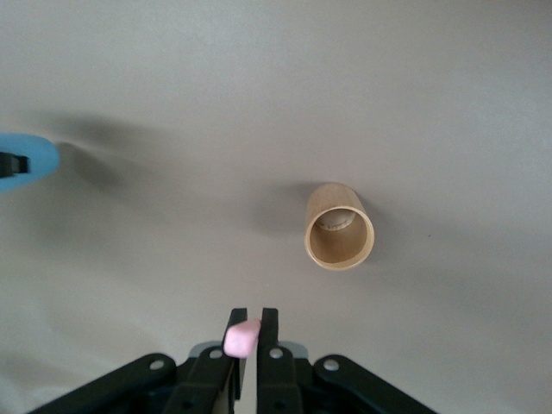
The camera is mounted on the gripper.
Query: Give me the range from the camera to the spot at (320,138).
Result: about 48.0cm
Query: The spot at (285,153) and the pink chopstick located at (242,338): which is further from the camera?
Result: the spot at (285,153)
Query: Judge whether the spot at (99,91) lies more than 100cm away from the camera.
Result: nope
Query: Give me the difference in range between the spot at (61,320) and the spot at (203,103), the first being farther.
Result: about 15.1cm
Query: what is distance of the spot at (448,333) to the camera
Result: about 55.3cm
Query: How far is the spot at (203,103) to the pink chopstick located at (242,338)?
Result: about 41.8cm
